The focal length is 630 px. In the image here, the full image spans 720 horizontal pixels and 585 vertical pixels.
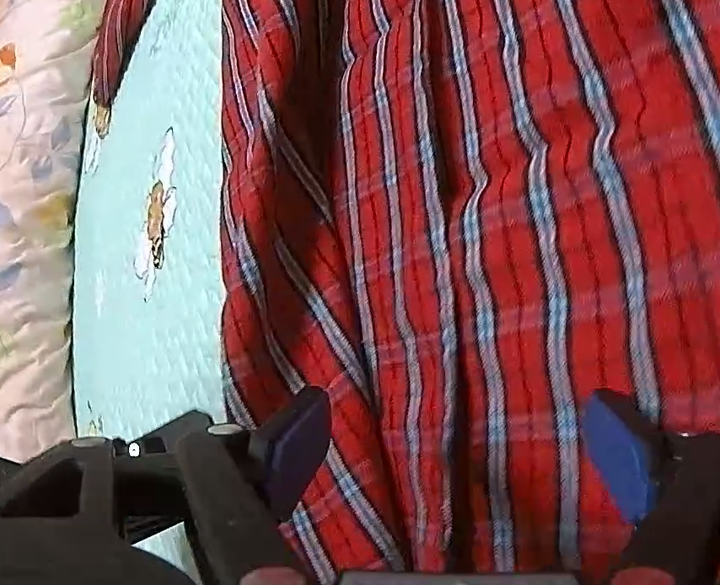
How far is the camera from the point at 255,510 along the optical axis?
3.07 inches

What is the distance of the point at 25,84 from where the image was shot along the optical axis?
82.4cm

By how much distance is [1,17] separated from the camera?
0.877 meters

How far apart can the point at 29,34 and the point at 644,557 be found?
1059 mm

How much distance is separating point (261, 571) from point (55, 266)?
865 mm

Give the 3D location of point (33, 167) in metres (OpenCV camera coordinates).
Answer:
(-0.480, -0.170, 0.811)

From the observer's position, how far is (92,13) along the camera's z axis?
893 mm

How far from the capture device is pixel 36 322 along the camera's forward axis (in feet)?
2.571

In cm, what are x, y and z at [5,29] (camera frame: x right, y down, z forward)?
(-60.7, -41.4, 85.7)

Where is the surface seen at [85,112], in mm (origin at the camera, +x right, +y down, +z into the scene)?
(-429, -264, 872)

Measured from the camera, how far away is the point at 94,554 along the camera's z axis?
6.2 centimetres

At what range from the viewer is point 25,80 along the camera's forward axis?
82.5 cm

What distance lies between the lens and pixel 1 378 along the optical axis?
0.742 meters

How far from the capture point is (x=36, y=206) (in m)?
0.806
